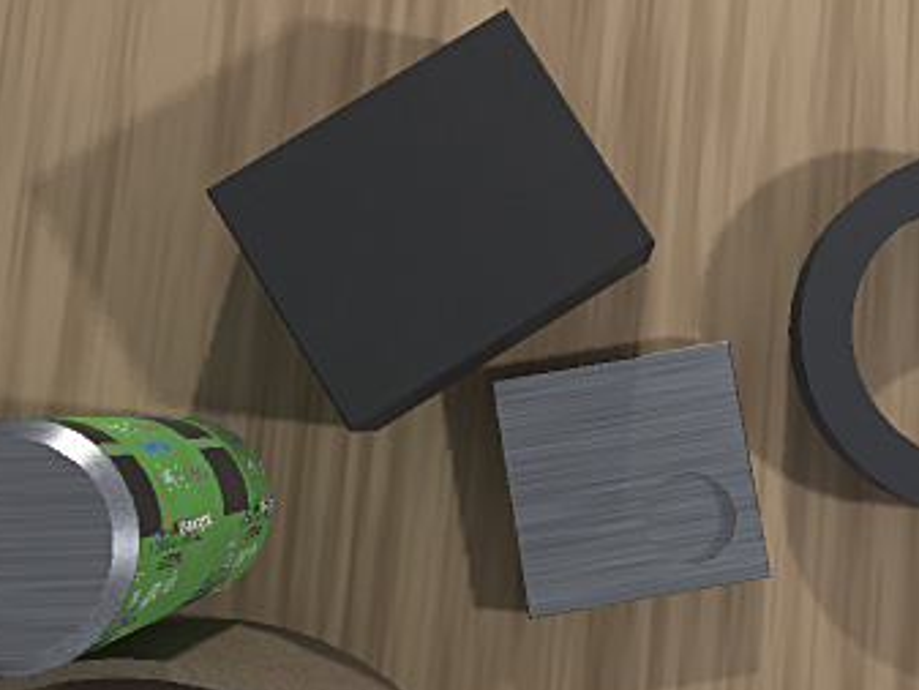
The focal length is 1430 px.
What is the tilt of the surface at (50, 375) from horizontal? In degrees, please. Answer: ~0 degrees.
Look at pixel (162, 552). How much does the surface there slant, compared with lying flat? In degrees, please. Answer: ~90 degrees.
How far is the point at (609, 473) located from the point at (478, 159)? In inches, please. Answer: ~3.9 inches.
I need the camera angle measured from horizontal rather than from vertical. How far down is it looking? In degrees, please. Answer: ~84 degrees.
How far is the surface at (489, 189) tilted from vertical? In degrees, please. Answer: ~90 degrees.
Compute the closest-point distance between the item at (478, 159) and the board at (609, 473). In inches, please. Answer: ~0.2 inches.
